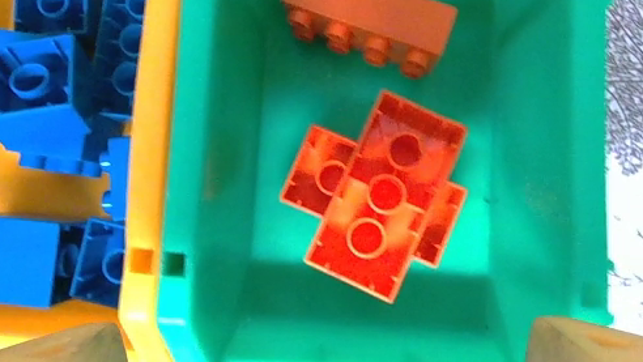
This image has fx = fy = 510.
The side offset from the fingertips to the green bin at (211, 97) works out to 3.2 cm left.
The camera's distance to the green bin at (211, 97) comes out to 14.6 cm.
